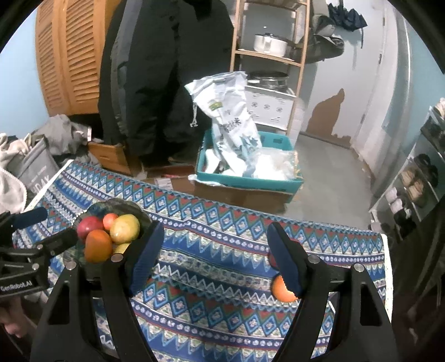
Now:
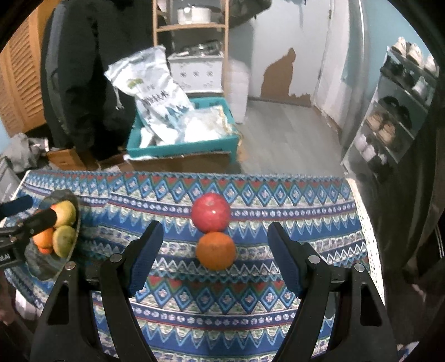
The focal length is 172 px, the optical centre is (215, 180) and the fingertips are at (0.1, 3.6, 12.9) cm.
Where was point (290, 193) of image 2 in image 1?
[342, 243]
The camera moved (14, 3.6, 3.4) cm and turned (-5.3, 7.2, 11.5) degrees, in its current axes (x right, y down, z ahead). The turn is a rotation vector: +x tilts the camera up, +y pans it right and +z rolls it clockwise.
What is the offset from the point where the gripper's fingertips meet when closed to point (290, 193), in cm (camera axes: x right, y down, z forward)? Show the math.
Match in image 1: (342, 243)
Lens distortion: too large to triangulate
Depth ≈ 34.2 cm
Right of the camera ≈ 16.1 cm
Down from the camera ≈ 2.9 cm
Offset = (right, down, depth) - fingertips = (16.1, 2.9, 34.2) - (0.1, 3.6, 12.9) = (16.0, -0.7, 21.3) cm
Between the fingers? no
